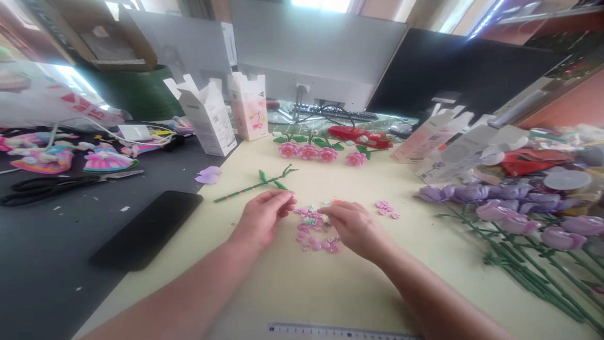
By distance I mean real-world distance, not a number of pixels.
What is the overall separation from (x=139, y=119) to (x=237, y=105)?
1.325ft

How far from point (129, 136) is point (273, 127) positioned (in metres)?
0.418

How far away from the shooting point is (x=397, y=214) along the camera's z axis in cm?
35.9

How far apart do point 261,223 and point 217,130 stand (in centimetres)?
32.2

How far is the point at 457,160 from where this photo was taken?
0.394 m

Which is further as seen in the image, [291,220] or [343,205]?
[291,220]

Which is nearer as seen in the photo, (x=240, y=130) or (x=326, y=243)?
(x=326, y=243)

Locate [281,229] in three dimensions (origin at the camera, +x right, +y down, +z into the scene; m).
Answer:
(-0.039, 0.152, 0.300)

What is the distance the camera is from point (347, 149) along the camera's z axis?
1.890 ft

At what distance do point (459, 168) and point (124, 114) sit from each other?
1034mm

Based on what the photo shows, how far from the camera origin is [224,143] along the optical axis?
43.9 centimetres

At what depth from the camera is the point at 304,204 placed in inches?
14.00

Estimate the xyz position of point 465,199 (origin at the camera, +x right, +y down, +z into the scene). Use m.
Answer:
(0.405, 0.096, 0.390)

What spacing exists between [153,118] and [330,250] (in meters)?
0.786

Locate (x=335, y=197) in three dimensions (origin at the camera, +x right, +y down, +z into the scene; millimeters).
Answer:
(80, 88, 385)

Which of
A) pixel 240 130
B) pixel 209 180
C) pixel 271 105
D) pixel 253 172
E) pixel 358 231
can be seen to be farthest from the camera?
pixel 271 105

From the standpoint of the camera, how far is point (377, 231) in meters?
0.218

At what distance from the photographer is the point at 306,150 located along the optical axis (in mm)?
476

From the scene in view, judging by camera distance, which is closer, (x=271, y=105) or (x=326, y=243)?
(x=326, y=243)

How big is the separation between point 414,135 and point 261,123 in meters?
0.466

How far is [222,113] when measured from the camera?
408 millimetres

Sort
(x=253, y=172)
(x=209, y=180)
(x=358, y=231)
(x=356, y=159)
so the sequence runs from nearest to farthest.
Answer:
(x=358, y=231) → (x=209, y=180) → (x=253, y=172) → (x=356, y=159)

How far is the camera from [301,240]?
288mm
